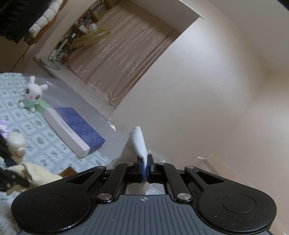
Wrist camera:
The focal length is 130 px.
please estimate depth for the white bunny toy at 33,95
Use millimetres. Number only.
503
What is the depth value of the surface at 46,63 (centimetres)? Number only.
128.5
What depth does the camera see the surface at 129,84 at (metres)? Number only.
2.028
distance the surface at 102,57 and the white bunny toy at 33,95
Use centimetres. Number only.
177.7
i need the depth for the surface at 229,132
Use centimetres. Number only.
149.6
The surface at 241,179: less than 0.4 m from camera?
no
